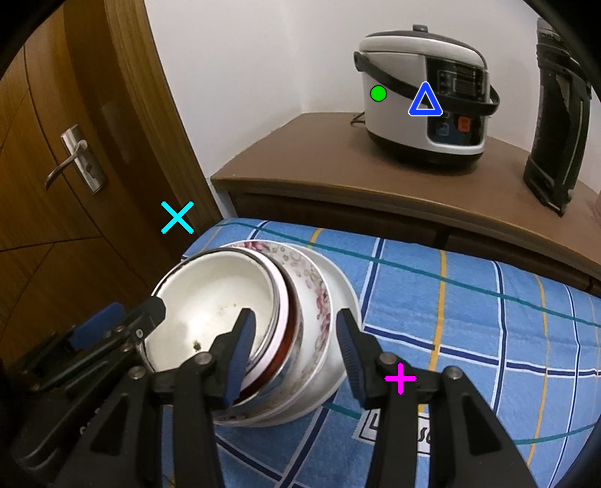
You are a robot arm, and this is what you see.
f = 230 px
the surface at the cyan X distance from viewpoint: 0.359 m.
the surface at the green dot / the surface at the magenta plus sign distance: 0.318 m.
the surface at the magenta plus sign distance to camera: 0.065 m.
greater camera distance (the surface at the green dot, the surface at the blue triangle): The surface at the green dot.
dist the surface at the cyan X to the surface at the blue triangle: 0.409 m.
